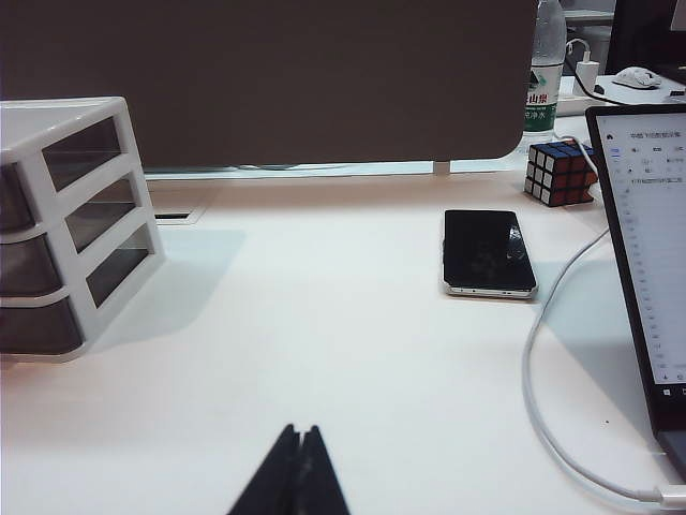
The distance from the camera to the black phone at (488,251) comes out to 45.3 centimetres.
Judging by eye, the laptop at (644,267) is 28.1 centimetres from the camera.
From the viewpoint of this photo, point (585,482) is 25.3 centimetres away.
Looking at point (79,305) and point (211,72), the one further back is point (211,72).
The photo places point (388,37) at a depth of 56.3 centimetres.
